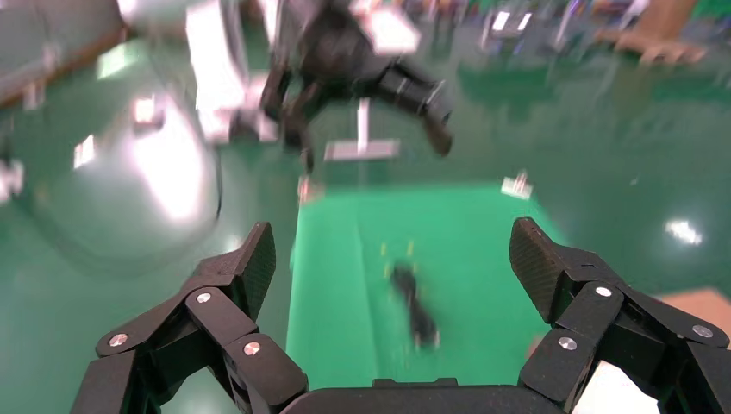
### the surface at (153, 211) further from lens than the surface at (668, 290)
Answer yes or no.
Yes

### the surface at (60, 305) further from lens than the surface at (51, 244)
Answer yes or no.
No

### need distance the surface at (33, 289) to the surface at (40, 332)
109 mm

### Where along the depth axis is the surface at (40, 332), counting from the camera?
559 mm

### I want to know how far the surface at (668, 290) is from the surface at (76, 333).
978 mm

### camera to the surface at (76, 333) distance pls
556 mm

